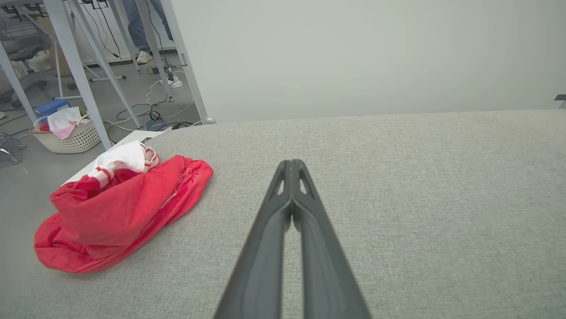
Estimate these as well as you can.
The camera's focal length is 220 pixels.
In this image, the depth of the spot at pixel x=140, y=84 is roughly 192.2 centimeters.
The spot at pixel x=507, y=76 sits 59.0 centimeters from the camera.
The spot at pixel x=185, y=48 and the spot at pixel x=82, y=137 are 87.8 centimeters apart.
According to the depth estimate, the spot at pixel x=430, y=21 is 52.3 centimeters from the camera.
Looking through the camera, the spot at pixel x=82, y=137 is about 104.7 centimeters away.
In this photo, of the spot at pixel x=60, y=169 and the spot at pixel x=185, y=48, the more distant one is the spot at pixel x=60, y=169.
